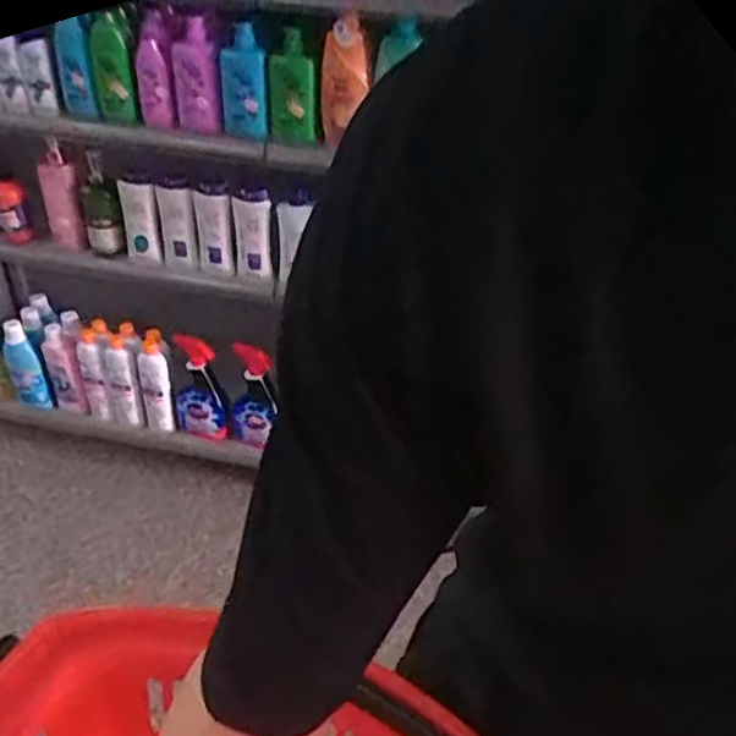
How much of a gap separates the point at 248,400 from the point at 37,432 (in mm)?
619

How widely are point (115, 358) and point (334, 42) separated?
908 mm

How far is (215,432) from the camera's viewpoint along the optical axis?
1891mm

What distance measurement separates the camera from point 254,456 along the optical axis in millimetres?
1946

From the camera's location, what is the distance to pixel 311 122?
1597 mm

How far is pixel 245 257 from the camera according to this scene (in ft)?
5.808

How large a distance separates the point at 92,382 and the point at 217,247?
0.451 m

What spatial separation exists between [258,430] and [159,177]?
0.643 metres

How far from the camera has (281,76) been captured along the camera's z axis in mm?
1642

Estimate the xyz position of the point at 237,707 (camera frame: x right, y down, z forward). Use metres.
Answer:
(-0.059, 0.155, 0.347)

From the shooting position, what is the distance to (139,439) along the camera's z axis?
1926 millimetres

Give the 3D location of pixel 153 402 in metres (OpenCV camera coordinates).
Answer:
(-0.534, 0.087, 1.896)

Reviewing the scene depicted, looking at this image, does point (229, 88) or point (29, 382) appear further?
point (29, 382)

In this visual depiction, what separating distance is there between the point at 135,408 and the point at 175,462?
16.6 centimetres

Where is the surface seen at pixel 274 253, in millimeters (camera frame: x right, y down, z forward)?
(-224, -273, 1823)

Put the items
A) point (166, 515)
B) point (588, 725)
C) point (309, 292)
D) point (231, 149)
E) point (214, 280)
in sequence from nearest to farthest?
point (309, 292)
point (588, 725)
point (231, 149)
point (214, 280)
point (166, 515)

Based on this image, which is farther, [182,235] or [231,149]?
[182,235]

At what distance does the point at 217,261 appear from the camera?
177.9cm

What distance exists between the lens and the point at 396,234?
30.6 centimetres

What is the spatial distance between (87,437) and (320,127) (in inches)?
40.66

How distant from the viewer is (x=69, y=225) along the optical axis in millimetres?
2206

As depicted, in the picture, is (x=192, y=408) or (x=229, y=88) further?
(x=192, y=408)

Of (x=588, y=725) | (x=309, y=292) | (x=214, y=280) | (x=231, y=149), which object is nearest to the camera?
(x=309, y=292)
